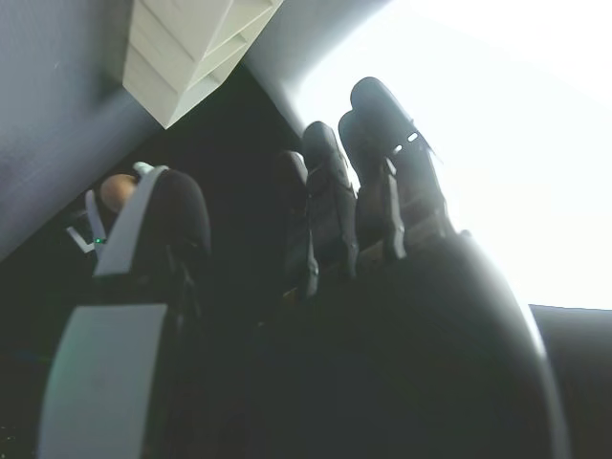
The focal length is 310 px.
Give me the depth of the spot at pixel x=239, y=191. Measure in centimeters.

80.9

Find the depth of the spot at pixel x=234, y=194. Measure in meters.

0.809

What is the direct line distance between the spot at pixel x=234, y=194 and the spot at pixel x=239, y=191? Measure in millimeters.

14

